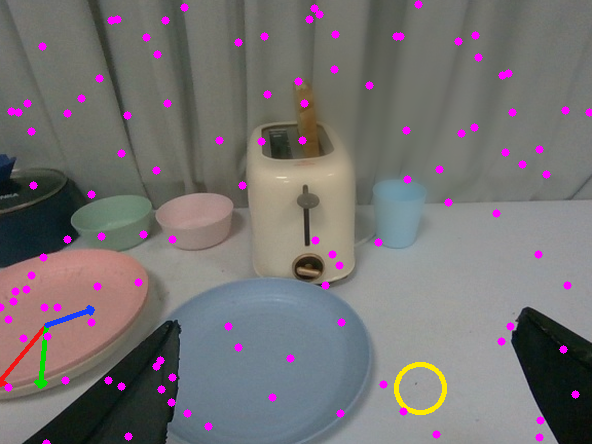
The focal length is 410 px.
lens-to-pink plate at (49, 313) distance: 49.0 cm
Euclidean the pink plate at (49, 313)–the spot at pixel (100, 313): 6.3 cm
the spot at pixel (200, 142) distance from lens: 65.0 cm
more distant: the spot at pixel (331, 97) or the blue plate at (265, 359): the spot at pixel (331, 97)
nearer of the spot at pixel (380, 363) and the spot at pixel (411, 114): the spot at pixel (380, 363)
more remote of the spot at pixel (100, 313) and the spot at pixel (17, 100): the spot at pixel (17, 100)
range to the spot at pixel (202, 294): 48.1 cm
